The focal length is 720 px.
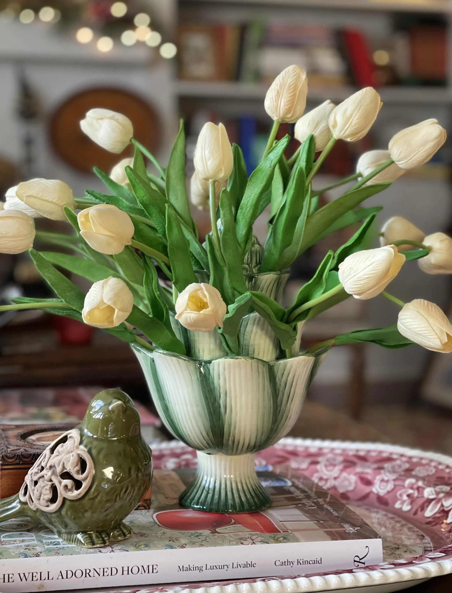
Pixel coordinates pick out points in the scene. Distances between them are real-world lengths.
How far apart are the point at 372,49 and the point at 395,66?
0.13 m

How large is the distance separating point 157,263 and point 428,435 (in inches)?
93.5

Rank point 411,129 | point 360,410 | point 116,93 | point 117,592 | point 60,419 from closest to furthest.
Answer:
point 117,592
point 411,129
point 60,419
point 360,410
point 116,93

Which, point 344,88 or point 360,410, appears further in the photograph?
point 344,88

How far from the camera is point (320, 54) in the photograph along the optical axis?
2967 millimetres

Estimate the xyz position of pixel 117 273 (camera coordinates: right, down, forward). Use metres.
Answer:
(-0.09, -0.02, 0.63)

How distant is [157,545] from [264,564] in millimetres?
78

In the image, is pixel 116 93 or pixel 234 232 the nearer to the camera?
pixel 234 232

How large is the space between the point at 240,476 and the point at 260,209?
0.23m

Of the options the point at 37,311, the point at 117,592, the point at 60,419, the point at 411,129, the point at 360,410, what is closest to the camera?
the point at 117,592

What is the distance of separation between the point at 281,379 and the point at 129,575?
0.61ft

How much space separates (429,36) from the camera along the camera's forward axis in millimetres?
3129

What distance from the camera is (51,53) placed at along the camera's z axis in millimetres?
2703

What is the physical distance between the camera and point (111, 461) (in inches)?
20.1

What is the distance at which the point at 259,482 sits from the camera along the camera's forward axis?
638mm

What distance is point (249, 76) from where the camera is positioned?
115 inches

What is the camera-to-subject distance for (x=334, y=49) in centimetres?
301

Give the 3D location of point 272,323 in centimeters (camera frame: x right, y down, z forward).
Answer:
(4, 2, 54)

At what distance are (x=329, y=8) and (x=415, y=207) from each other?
961 mm

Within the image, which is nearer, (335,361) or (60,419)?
(60,419)

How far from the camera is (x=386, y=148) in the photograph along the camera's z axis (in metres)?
3.20

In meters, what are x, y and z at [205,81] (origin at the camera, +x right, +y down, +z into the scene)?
(-0.08, -0.87, 2.90)

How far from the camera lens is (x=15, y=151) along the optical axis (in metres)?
2.79
